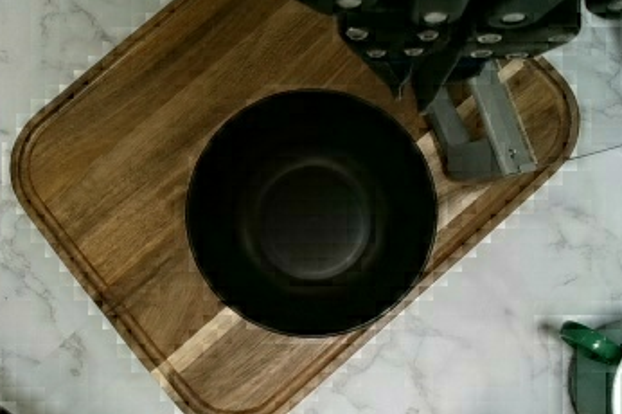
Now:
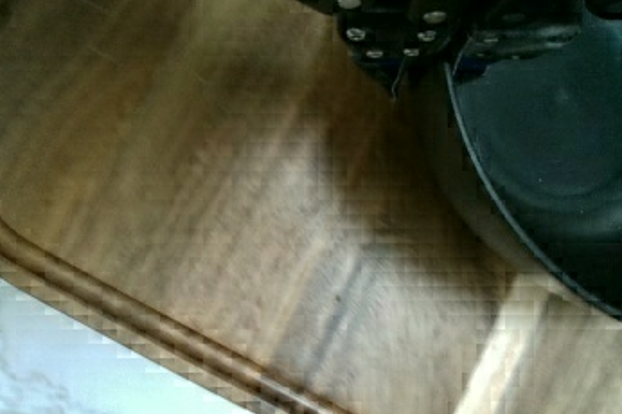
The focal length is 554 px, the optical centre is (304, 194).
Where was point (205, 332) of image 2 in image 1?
[90, 261]
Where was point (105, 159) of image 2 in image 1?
[79, 171]
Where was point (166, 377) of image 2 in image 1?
[71, 276]
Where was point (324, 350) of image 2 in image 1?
[136, 289]
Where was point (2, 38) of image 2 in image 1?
[60, 108]
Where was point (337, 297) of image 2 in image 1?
[154, 268]
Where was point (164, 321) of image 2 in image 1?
[75, 248]
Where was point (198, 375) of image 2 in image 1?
[79, 277]
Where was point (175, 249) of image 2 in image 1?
[92, 219]
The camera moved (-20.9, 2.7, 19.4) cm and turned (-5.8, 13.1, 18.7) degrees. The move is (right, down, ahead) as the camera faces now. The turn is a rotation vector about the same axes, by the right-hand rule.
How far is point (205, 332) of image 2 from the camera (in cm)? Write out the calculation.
Same point in image 1: (90, 261)
Lens distortion: small
Without the rotation = (90, 261) rotated by (5.8, -13.1, -18.7) degrees = (-37, 304)
Shift in x = -37 - 205 = -242 px
Pixels from centre = -37 - 304 = -341 px
Depth = (focal length × move right - pixels from centre × move ahead) / shift = (554 × (-20.9) - (-341) × 19.4) / (-242) = (-11578.6 - (-6615.4)) / (-242) = -4963.2 / (-242) = 20.5 cm
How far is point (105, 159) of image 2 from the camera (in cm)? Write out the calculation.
Same point in image 1: (79, 171)
Lens distortion: small
Without the rotation = (79, 171) rotated by (5.8, -13.1, -18.7) degrees = (-90, 215)
Shift in x = -90 - 105 = -195 px
Pixels from centre = -90 - 304 = -394 px
Depth = (focal length × move right - pixels from centre × move ahead) / shift = (554 × (-20.9) - (-394) × 19.4) / (-195) = (-11578.6 - (-7643.6)) / (-195) = -3935 / (-195) = 20.2 cm
